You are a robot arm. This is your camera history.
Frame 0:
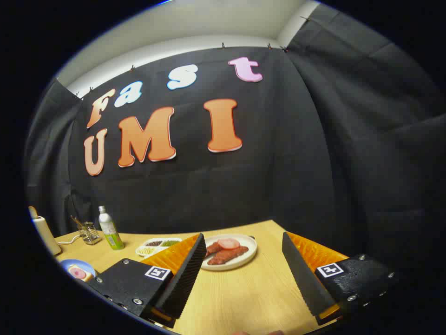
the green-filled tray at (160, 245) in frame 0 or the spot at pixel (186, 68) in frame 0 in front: the green-filled tray at (160, 245) in frame 0
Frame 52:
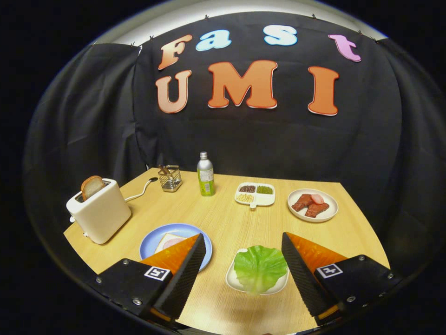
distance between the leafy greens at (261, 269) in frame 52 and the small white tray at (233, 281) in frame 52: 6.9 cm
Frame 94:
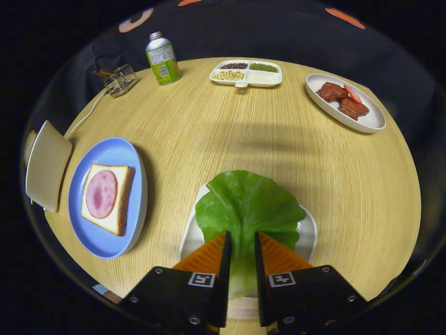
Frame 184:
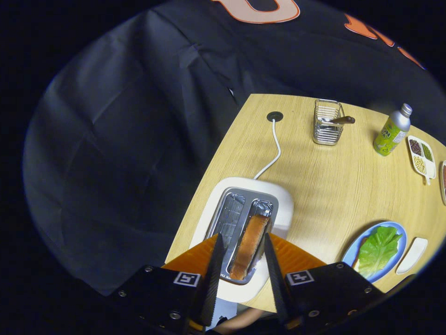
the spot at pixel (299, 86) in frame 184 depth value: 55.7 cm
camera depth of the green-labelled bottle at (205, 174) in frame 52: 58.4 cm
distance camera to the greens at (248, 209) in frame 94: 14.1 cm
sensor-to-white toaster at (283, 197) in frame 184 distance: 17.5 cm
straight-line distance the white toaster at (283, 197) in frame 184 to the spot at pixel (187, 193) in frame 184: 70.8 cm
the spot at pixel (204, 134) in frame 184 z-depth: 80.1 cm
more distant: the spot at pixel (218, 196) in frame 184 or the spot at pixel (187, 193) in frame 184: the spot at pixel (187, 193) in frame 184
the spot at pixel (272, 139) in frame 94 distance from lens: 21.1 cm
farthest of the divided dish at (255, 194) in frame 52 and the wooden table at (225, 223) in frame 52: the divided dish
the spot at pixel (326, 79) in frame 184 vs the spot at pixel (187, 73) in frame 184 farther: the spot at pixel (187, 73) in frame 184
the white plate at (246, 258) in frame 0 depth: 31.1 cm
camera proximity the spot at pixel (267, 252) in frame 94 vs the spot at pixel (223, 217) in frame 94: the spot at pixel (267, 252) in frame 94
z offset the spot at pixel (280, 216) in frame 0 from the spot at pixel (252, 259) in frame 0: 36.3 cm
